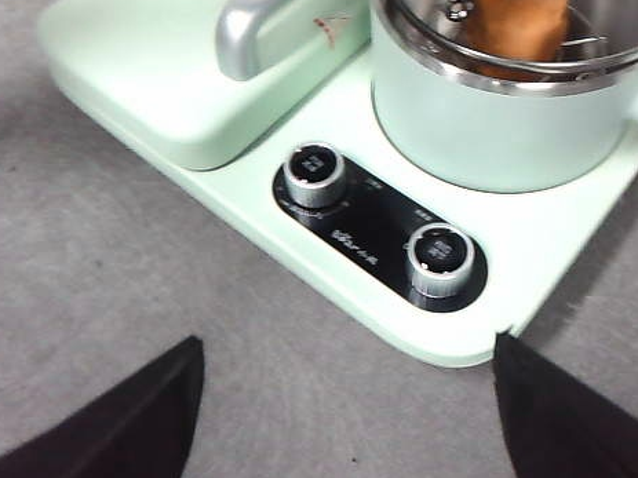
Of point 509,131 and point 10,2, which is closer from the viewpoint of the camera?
point 509,131

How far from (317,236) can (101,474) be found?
0.840 feet

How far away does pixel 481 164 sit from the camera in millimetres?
325

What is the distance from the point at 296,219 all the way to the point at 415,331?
89 millimetres

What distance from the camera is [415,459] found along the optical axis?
1.089 feet

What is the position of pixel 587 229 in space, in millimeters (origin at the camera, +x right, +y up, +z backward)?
(144, 5, -329)

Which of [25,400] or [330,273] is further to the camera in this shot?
[25,400]

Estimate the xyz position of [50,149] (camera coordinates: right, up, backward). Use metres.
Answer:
(-0.196, 0.066, -0.461)

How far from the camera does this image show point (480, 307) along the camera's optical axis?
1.023 ft

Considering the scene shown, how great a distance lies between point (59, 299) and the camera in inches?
15.63

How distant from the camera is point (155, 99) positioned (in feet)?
1.167

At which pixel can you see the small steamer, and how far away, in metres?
[500,126], 0.295 metres

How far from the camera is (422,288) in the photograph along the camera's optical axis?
312 millimetres

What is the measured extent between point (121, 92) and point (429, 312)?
0.705ft

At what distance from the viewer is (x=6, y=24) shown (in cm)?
53.6

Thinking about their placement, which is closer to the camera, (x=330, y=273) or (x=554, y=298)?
(x=330, y=273)

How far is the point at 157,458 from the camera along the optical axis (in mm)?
103

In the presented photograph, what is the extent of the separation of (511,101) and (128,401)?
233mm
